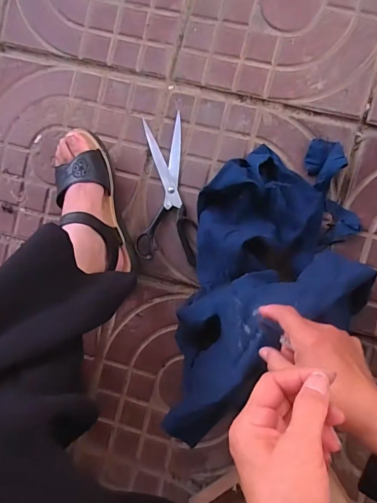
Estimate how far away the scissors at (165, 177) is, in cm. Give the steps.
Edge pixels: (145, 120), (141, 258)
Real size parallel to the image plane: about 22.0 cm
Size in pixels = sqrt((145 - 141)^2 + (258 - 120)^2) = 138 px
Focal length: about 390 px
Distance from the camera = focal length * real size / size in pixels = 390 * 22.0 / 138 = 62.2 cm
